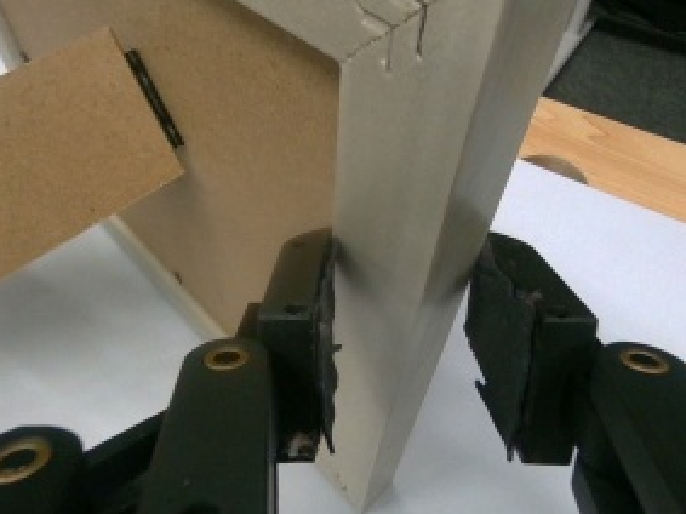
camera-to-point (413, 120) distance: 3 in
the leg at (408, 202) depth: 3 in
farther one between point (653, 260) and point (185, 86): point (653, 260)
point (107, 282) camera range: 11 in
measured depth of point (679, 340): 10 in
